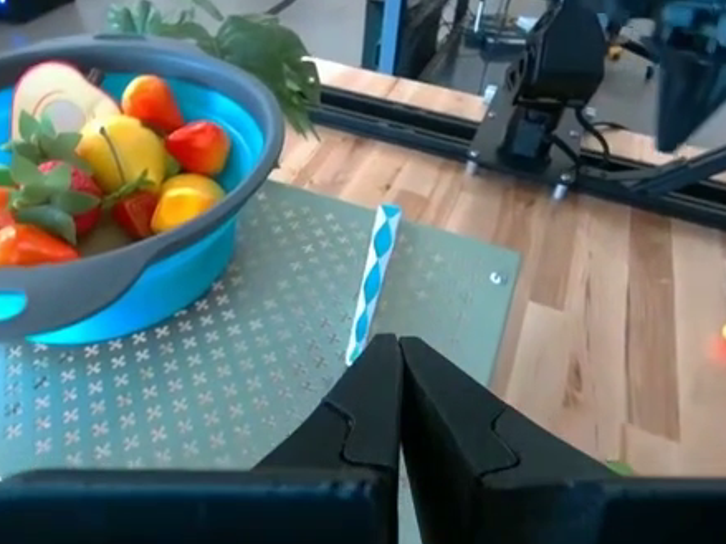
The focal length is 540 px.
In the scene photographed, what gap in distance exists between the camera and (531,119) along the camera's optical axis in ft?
2.015

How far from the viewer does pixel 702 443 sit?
0.412m

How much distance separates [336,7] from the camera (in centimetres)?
336.3

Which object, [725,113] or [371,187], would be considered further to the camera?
[725,113]

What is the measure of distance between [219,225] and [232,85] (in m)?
0.115

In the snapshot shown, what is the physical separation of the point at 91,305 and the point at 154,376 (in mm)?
83

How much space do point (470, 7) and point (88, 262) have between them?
2849 mm

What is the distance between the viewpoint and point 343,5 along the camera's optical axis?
11.052 ft

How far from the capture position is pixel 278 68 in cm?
39.0

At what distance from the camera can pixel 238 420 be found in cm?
23.2

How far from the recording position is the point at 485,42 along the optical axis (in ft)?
8.017

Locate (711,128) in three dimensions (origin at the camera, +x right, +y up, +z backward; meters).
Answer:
(1.639, 0.677, -2.556)

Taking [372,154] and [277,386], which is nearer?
[277,386]

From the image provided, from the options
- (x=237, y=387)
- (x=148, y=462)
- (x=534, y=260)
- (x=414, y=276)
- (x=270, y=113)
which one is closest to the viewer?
(x=148, y=462)

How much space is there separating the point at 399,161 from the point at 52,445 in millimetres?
524

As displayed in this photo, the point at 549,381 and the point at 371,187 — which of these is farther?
the point at 371,187

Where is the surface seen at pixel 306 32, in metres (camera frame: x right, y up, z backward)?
(-0.322, 1.363, -3.036)

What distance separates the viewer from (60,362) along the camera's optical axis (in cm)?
24.8

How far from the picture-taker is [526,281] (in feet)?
1.728

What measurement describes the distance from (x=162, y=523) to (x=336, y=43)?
3.179m

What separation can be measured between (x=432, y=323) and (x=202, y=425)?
0.408 feet

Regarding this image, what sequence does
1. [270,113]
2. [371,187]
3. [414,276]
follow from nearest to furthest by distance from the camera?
[270,113], [414,276], [371,187]

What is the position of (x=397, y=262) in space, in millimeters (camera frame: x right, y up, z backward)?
(20, 6, -312)
